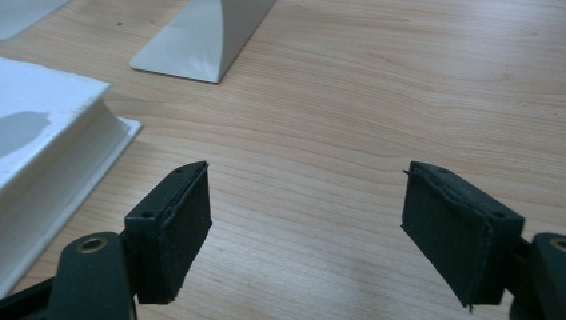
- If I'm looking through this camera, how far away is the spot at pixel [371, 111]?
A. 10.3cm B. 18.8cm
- B
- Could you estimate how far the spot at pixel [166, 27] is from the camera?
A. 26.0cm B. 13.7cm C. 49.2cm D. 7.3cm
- A
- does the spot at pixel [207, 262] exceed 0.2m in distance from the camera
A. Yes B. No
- B
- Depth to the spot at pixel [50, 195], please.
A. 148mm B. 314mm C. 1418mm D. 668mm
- A
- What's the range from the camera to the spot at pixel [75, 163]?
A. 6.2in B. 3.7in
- A
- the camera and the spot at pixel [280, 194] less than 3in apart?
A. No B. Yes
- A
